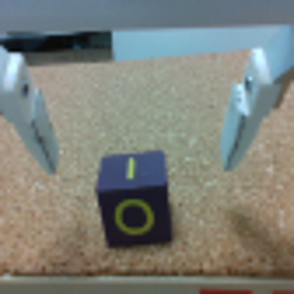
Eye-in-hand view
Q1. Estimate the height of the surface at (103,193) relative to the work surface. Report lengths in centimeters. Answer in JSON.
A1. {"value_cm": 3.4}

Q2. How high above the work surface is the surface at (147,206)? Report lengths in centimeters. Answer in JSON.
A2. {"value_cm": 2.5}

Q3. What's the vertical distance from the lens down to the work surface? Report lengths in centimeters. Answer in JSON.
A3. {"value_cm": 13.1}

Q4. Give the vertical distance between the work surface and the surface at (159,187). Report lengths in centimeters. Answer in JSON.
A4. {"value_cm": 3.4}

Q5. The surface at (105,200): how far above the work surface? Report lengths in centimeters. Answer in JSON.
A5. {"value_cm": 3.0}

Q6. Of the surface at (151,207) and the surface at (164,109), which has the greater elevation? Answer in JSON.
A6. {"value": "surface at (151,207)"}

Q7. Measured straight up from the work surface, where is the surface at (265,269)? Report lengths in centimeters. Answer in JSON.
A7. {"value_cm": 0.0}

